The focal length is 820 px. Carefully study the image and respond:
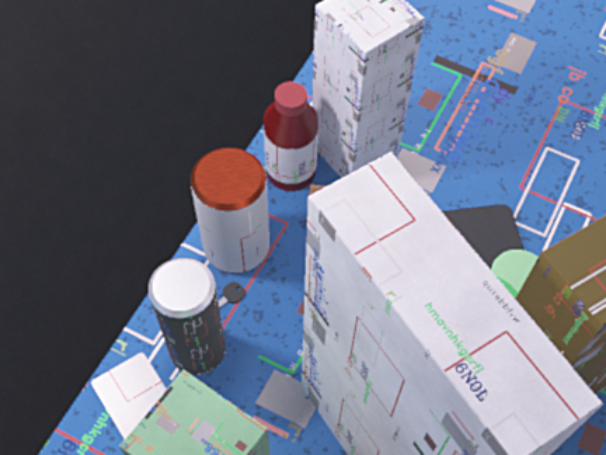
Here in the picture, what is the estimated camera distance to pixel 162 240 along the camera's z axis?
5.395ft

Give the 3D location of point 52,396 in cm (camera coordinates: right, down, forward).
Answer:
(-45.3, 30.5, 146.9)

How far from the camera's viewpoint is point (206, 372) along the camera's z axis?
2.460ft

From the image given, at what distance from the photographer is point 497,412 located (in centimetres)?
41.0

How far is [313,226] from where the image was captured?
0.49m

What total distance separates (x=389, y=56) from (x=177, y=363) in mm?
329

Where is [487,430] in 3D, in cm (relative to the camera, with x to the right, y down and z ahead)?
(9.3, 10.2, 40.6)

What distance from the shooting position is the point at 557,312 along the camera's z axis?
1.626 ft

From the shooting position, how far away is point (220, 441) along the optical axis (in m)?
0.52

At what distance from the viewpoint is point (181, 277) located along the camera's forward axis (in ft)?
2.15

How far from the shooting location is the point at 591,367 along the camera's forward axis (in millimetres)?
573

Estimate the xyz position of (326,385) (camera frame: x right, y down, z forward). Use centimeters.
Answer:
(1.9, 12.9, 66.1)

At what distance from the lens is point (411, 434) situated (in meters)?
0.52
